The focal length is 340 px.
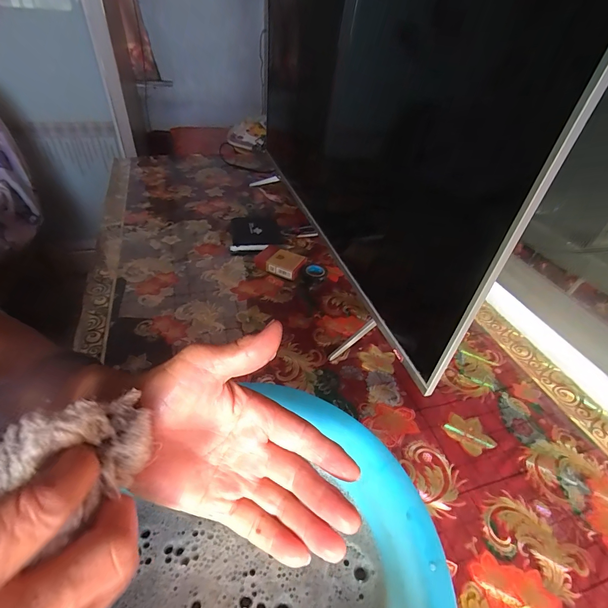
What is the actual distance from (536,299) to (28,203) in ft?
5.404

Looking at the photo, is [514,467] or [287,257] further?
[287,257]

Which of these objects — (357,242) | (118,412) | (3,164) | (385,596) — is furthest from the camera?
(3,164)

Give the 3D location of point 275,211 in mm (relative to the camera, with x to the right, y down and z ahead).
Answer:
(-74, -240, 877)

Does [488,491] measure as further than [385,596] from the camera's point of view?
Yes

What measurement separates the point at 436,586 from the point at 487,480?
0.631 ft

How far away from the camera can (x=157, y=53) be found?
1.831m

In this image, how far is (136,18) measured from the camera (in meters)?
1.639

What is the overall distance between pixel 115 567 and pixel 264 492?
9.7 centimetres

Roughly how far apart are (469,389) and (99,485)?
46.4 cm

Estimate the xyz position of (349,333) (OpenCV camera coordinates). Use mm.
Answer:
(74, 48, 555)

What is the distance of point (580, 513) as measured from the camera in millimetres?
370

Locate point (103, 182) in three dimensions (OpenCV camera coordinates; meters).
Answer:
(-0.899, -0.545, 1.519)

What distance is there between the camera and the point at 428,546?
0.250m

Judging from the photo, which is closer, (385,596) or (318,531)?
(318,531)

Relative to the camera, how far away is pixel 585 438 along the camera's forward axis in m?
0.439

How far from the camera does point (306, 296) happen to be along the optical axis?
62.6 centimetres

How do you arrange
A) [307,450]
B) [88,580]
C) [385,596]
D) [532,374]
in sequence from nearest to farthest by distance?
[88,580], [307,450], [385,596], [532,374]

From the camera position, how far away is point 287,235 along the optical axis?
2.507 ft

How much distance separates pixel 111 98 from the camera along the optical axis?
1381 millimetres

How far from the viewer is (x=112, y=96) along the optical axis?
1.377 meters

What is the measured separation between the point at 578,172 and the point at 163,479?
2.005 feet

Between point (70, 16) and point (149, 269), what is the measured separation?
125.3 cm
